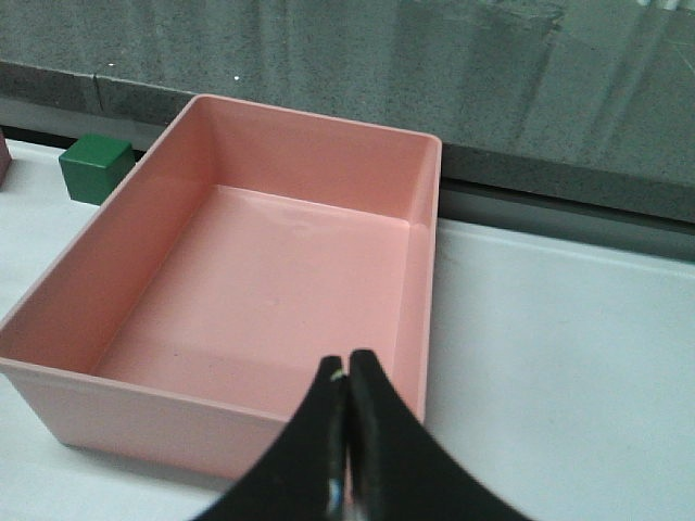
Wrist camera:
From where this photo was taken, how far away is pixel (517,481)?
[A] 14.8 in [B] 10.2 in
[A]
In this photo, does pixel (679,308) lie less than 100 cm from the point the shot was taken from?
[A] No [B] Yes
[B]
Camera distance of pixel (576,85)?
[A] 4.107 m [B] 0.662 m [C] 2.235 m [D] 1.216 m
[B]
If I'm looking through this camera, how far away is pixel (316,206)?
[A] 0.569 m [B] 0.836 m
[A]
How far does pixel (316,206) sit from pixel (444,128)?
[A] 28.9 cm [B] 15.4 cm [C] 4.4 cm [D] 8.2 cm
[B]
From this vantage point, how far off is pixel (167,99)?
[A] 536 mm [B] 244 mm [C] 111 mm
[A]
